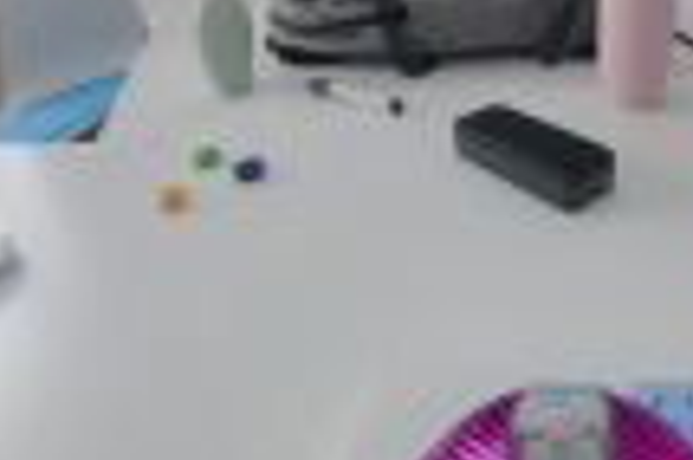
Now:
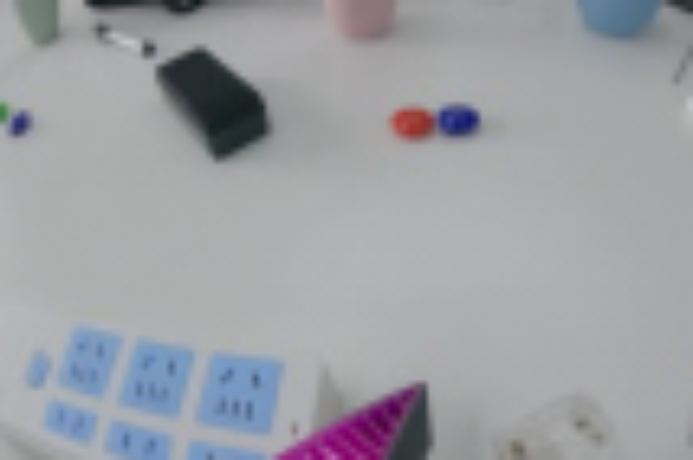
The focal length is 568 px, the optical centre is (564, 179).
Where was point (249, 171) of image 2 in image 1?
[607, 223]
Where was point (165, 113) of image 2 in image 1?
[467, 167]
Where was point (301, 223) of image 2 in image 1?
out of view
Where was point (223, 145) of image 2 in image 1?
[578, 198]
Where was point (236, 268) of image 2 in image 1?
[656, 311]
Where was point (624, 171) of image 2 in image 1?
out of view
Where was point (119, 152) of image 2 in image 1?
[426, 203]
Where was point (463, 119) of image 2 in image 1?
out of view
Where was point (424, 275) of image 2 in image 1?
out of view
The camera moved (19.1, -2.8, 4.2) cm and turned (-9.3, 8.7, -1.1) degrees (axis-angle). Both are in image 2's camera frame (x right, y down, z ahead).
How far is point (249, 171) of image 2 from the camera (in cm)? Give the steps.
Match in image 1: (607, 223)
Lens distortion: too large to triangulate
Estimated depth ~ 35.0 cm
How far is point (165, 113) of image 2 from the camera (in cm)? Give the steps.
Match in image 1: (467, 167)
Lens distortion: too large to triangulate
Estimated depth ~ 39.0 cm
